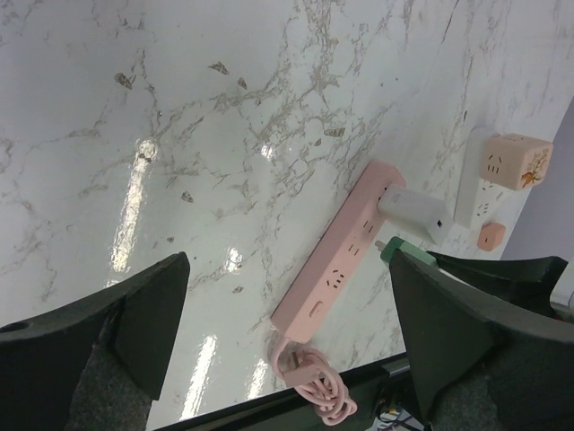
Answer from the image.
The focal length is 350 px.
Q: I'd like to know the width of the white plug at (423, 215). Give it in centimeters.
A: 3.6 cm.
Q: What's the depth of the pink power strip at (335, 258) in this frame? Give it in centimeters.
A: 34.6 cm.
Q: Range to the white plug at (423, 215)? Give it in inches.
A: 12.7 in.
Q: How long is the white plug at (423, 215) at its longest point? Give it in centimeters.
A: 7.6 cm.
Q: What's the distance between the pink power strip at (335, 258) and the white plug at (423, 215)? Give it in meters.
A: 0.092 m.
